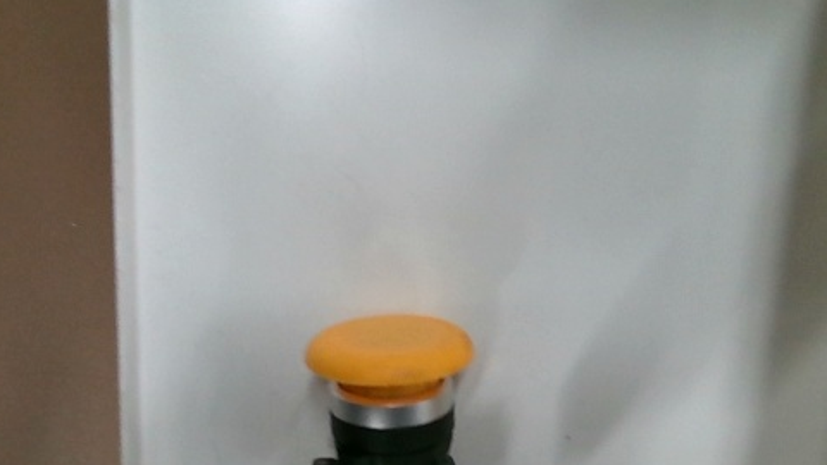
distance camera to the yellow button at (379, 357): 7.7 inches
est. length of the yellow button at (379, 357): 1.9 inches
